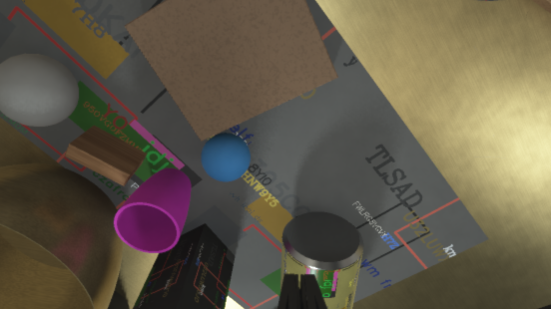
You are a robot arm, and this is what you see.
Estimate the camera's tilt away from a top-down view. Approximately 29°
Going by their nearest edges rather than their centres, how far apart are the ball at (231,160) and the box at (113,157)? Approximately 5.9 centimetres
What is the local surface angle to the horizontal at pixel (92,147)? Approximately 90°
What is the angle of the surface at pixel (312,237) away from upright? Approximately 0°
